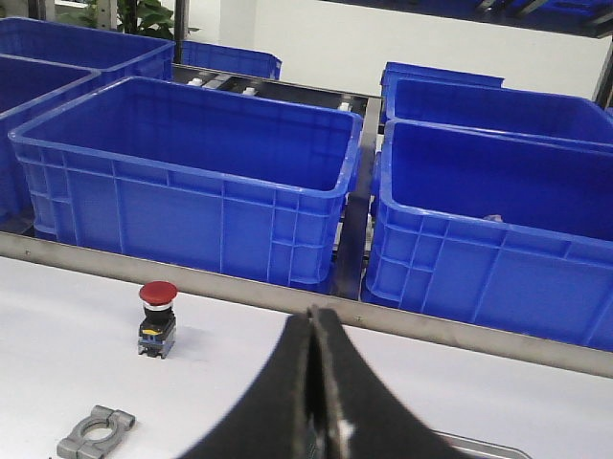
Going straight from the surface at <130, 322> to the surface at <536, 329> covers 49.2 centimetres.
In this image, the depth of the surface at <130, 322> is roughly 56.4 centimetres.
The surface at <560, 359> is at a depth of 58.2 centimetres.
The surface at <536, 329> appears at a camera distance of 58.3 centimetres.
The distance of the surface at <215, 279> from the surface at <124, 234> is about 13.7 centimetres.
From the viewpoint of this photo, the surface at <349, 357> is 9.0 centimetres away.
